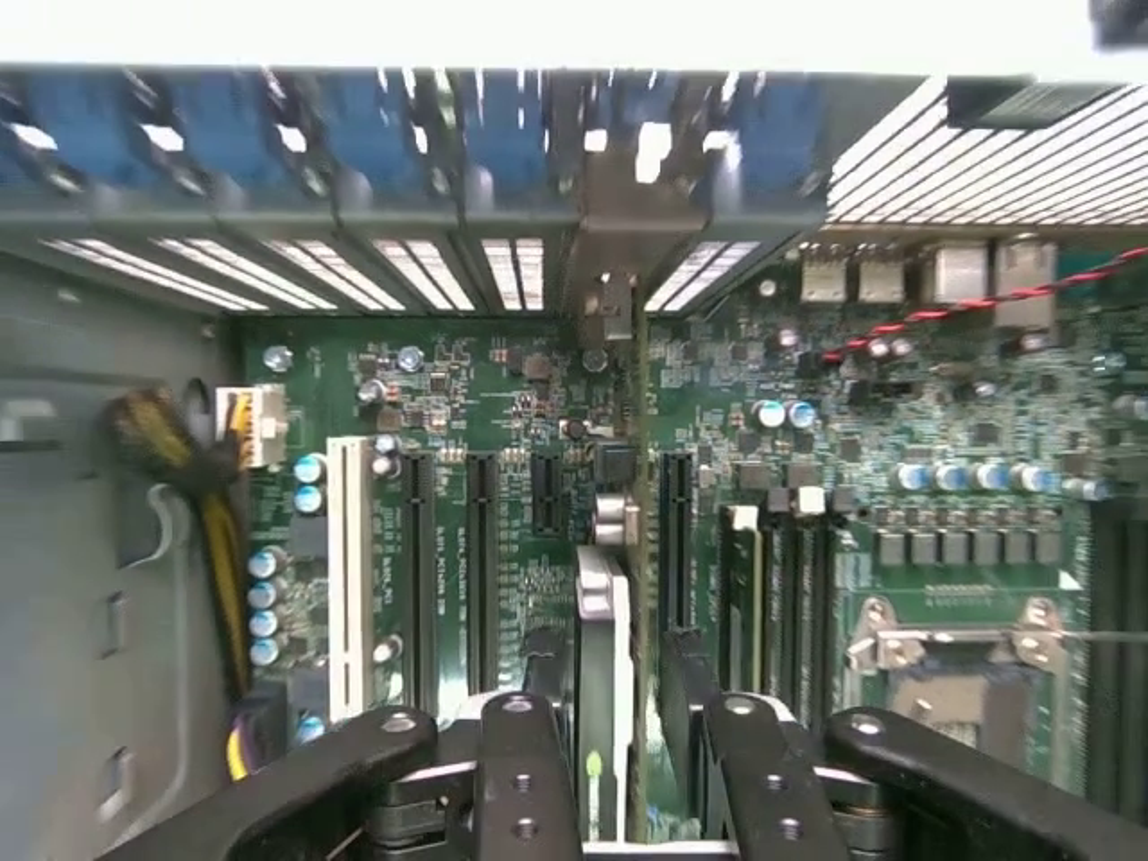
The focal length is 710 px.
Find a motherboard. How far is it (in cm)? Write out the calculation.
Pixel: (863, 512)
Endpoints: (249, 511), (1091, 529)
Span in pixels = √((1091 - 249)² + (529 - 511)²) = 842 px
Real span ≈ 27.7 cm
Depth = focal length × real span / span in pixels = 710 × 27.7 / 842 = 23.4 cm
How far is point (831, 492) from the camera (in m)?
0.216
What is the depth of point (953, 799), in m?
0.083
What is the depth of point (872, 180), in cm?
15.8
